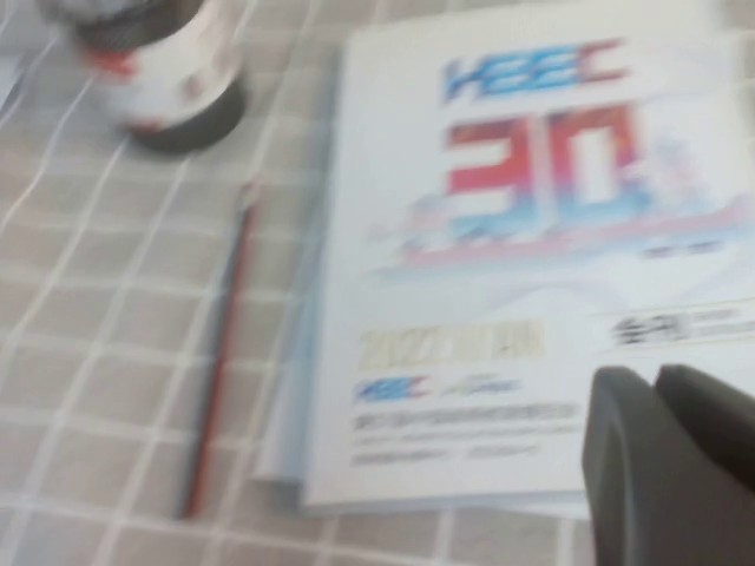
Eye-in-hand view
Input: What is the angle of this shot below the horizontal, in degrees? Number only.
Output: 56
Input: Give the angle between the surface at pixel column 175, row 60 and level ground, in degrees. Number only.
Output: 89
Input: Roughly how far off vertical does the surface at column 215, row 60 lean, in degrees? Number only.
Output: 3
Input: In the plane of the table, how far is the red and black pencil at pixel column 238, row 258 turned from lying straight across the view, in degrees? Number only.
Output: 87
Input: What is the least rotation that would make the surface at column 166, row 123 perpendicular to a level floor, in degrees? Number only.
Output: 4
